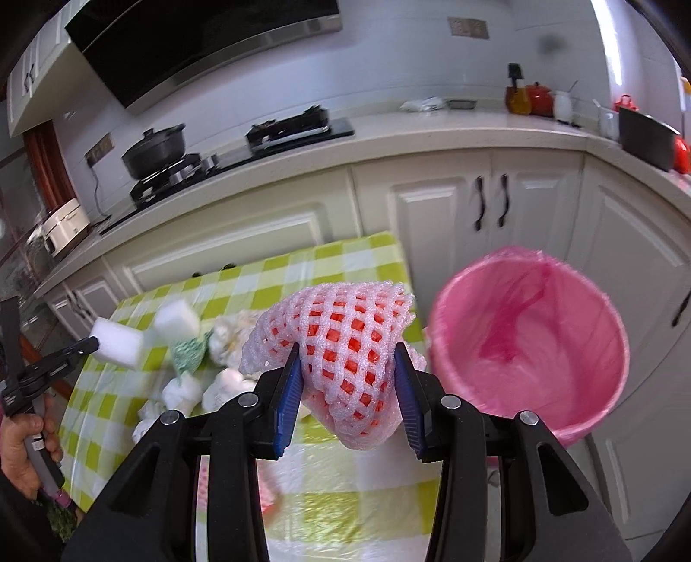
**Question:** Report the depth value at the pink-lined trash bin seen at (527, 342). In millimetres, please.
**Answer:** 340 millimetres

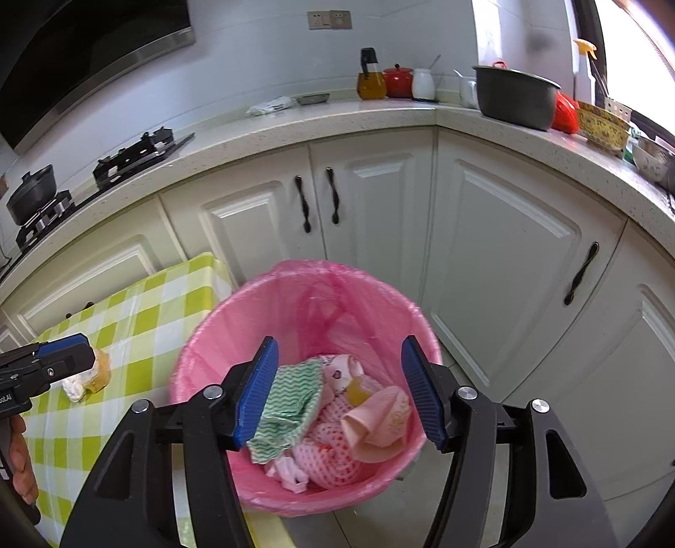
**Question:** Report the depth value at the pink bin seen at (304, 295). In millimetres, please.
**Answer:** 295 millimetres

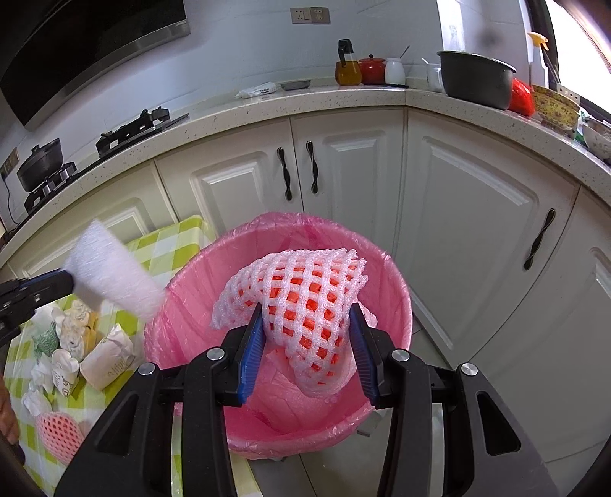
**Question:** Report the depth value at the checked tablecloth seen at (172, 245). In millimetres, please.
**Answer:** 401 millimetres

